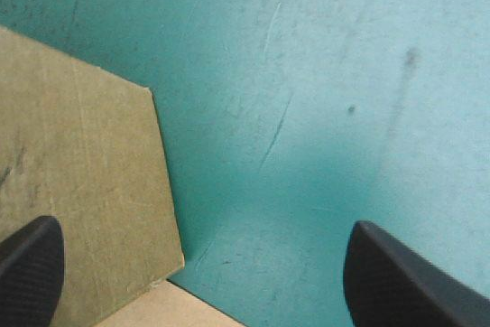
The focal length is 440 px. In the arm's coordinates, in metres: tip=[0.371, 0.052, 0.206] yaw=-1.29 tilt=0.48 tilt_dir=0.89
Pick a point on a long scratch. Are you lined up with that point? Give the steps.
Long scratch: pixel (282, 119)
Where the gripper would land: (267, 200)
Error right in the image ≈ 0.008 m
Error up in the image ≈ 0.043 m
Image right, in the arm's axes = (cos(yaw), sin(yaw)) = (cos(-1.29), sin(-1.29)) = (0.277, -0.961)
Image up, in the arm's axes = (-sin(yaw), cos(yaw)) = (0.961, 0.277)
Move = error right × image right + error up × image up = 0.008 × (0.277, -0.961) + 0.043 × (0.961, 0.277) = (0.044, 0.004) m
New position = tip + move = (0.371, 0.052) + (0.044, 0.004) = (0.415, 0.056) m
Distance to move = √(0.044² + 0.004²) = 0.044 m
Lined up (within 0.02 m)? 0.044 ≥ 0.02, so no
